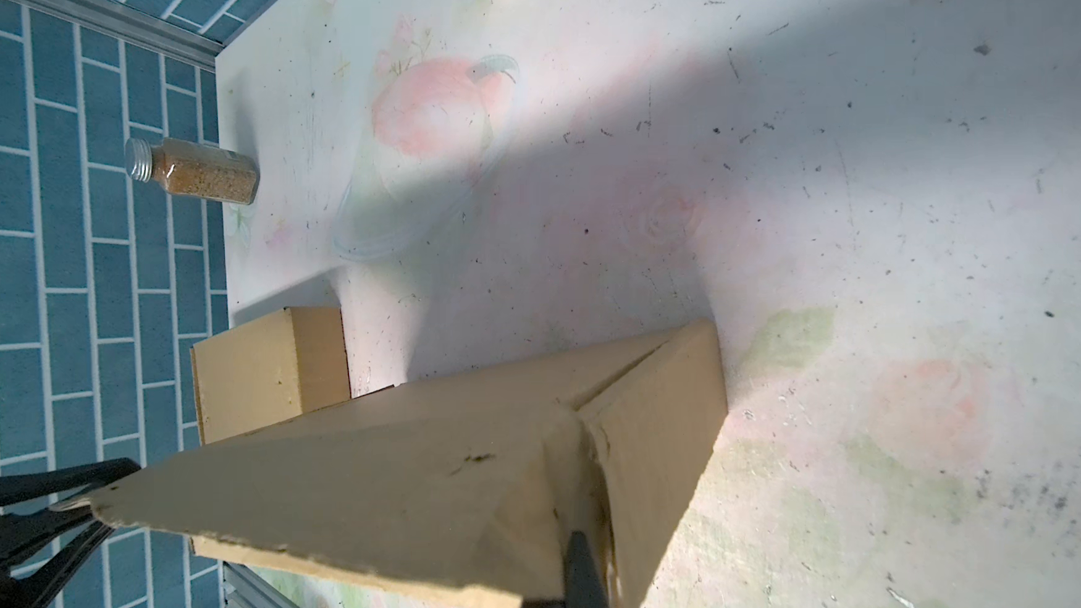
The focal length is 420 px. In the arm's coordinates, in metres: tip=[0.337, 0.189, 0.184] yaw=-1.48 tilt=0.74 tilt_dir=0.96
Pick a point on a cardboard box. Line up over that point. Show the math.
Cardboard box: pixel (563, 454)
Going straight down, the gripper lands at: (712, 421)
Offset right in the picture ≈ 0.001 m
Offset up in the picture ≈ 0.021 m, ignoring height (the point only appears below the landing spot because of the viewpoint)
Picture right, in the arm's axes = (cos(yaw), sin(yaw)) = (cos(-1.48), sin(-1.48)) = (0.091, -0.996)
Picture up, in the arm's axes = (-sin(yaw), cos(yaw)) = (0.996, 0.091)
Move = offset right · picture right + offset up · picture up = 0.001 · (0.091, -0.996) + 0.021 · (0.996, 0.091) = (0.021, 0.001) m
Target = tip + move = (0.337, 0.189) + (0.021, 0.001) = (0.358, 0.190) m
Length of the move = √(0.021² + 0.001²) = 0.021 m
Already lined up (within 0.02 m)? 0.021 ≥ 0.02, so no
